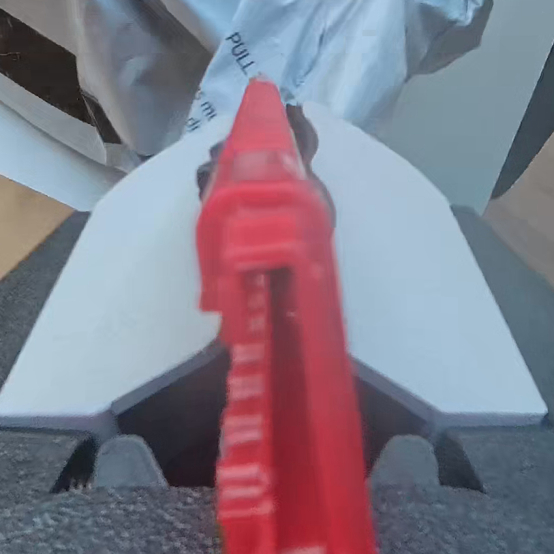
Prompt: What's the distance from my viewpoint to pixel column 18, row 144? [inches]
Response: 10.6

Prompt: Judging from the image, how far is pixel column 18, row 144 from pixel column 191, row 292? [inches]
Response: 9.3

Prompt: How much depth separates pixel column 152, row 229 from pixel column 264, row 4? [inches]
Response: 2.8

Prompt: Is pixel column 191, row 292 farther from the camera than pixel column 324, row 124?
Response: no

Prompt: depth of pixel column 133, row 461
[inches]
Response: 2.5

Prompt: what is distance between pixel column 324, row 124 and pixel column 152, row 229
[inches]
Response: 1.8

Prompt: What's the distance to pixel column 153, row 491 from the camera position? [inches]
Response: 2.3

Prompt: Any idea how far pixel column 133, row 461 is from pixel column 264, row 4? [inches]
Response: 5.7

